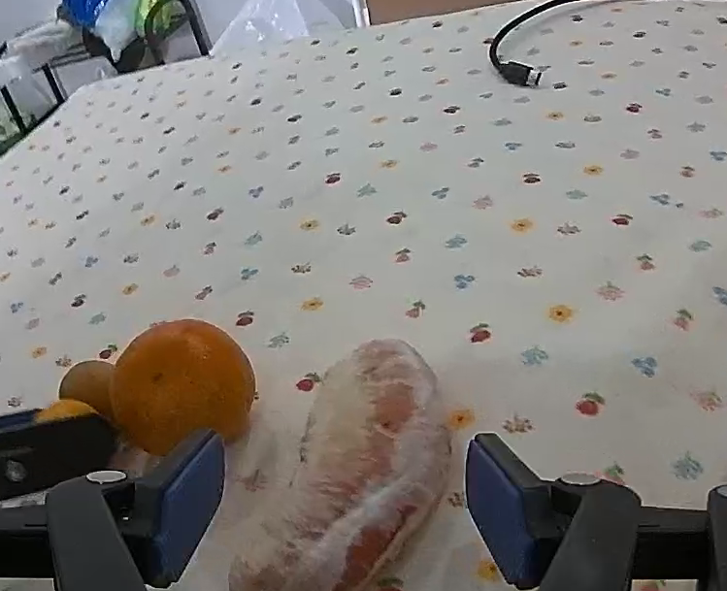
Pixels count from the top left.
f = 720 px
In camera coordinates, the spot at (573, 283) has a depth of 23.2 centimeters.
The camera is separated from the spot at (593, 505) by 8.9 centimeters.
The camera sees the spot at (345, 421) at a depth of 19.3 centimeters.
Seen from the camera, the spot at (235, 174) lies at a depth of 34.9 centimeters.
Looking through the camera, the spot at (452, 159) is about 30.9 centimeters away.
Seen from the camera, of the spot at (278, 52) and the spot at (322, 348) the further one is the spot at (278, 52).
